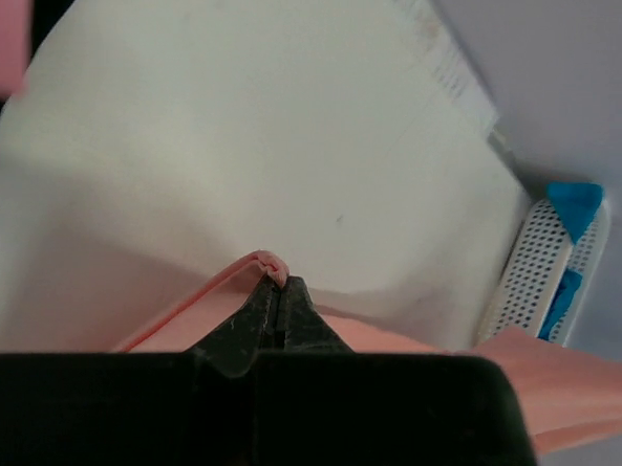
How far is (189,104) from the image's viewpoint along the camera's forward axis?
0.813 feet

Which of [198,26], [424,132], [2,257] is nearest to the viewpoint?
[2,257]

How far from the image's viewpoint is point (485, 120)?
52.1 cm

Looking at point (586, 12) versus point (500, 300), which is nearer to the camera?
point (586, 12)

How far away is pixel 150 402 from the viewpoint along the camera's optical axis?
1.25 inches

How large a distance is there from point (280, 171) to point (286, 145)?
0.020m

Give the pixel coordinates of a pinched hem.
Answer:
(260,262)

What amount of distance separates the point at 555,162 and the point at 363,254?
15.90 inches

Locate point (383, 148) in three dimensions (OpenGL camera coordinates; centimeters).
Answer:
(6.7, 7.9, -38.7)

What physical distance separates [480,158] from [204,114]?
0.392 metres

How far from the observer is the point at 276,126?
297 mm

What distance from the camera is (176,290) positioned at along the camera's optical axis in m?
0.276

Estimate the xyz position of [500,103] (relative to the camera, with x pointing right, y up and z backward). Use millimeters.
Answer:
(237, 162, -520)

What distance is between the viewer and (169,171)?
0.250m

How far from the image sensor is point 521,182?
2.206 feet

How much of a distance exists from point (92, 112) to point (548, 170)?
653mm

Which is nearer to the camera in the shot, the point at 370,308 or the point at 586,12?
the point at 586,12

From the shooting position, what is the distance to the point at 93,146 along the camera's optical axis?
21.8 centimetres
